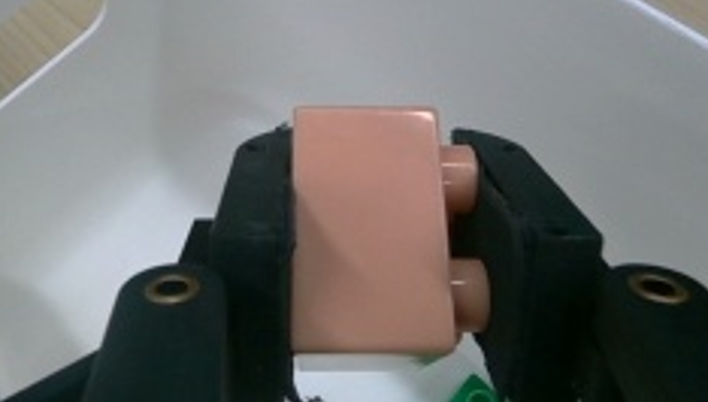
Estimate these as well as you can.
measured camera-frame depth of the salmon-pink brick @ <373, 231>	9.0 cm
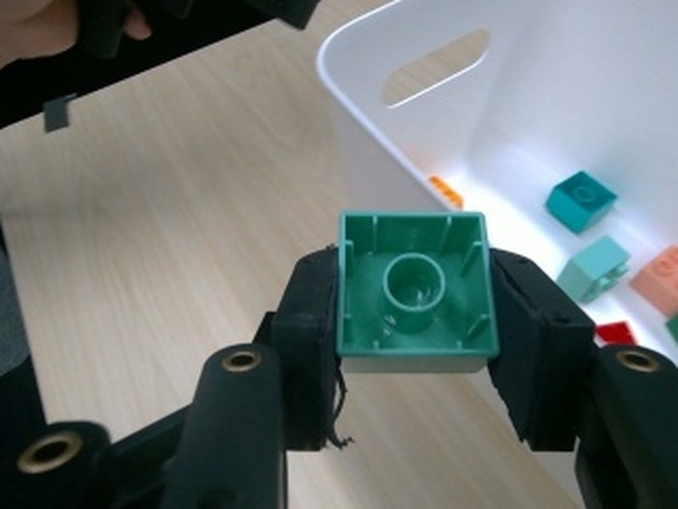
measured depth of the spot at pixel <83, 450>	5.8 cm
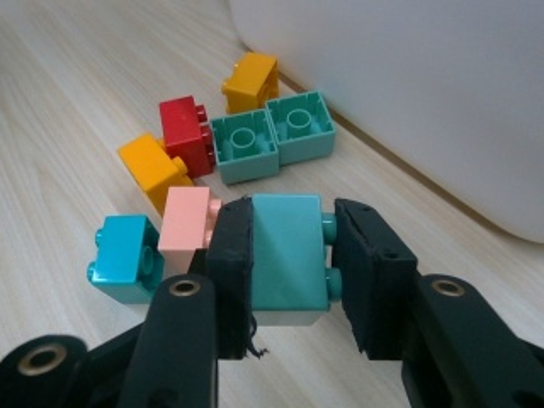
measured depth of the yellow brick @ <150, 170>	17.4 cm
